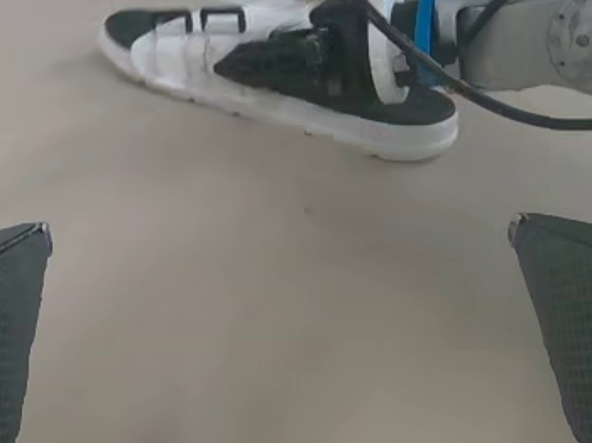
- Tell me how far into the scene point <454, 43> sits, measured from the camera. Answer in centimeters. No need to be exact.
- 36 centimeters
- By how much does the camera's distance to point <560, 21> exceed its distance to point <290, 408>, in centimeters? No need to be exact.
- 10 centimeters
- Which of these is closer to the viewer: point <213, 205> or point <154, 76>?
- Point <213, 205>
